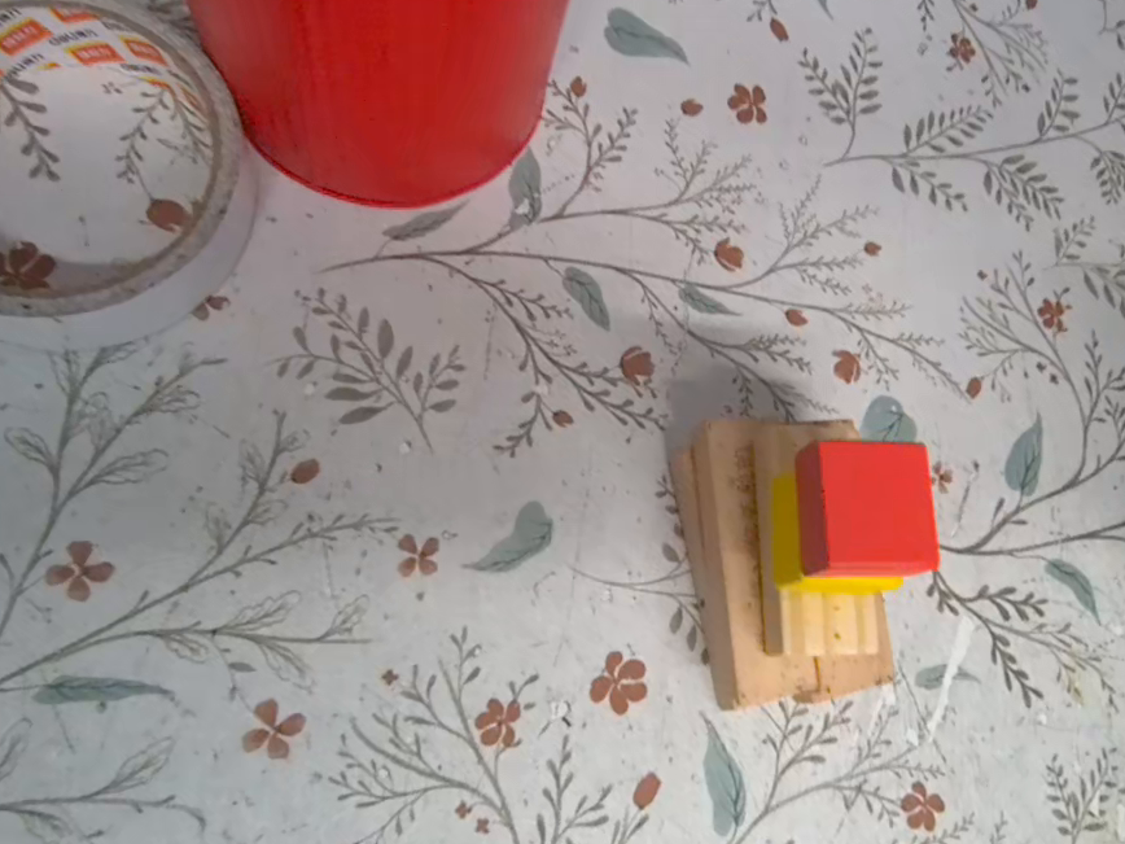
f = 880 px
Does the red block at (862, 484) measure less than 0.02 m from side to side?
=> no
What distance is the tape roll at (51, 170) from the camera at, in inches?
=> 9.9 in
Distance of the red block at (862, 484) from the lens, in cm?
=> 21.4 cm
